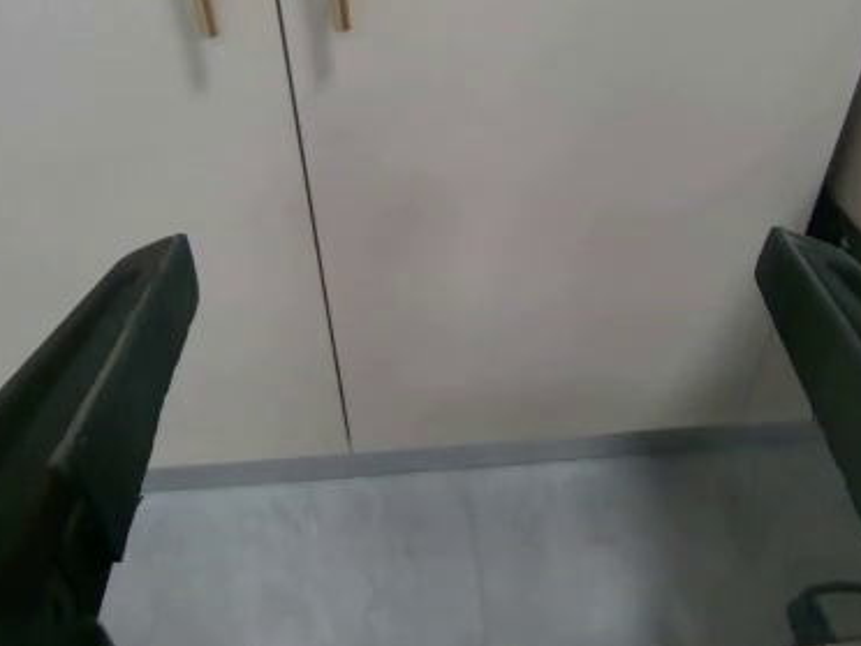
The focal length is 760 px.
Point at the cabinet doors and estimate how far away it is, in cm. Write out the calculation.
Position in the image: (496, 142)
Opposite edges: (308, 158), (827, 158)
Size in the image = 827 − 308 = 519 px
Actual size ≈ 38.6 cm
Depth = focal length × actual size ÷ size in the image = 760 × 38.6 ÷ 519 = 56.5 cm
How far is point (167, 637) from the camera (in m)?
0.72
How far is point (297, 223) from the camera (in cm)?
54.9
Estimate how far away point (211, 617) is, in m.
0.73
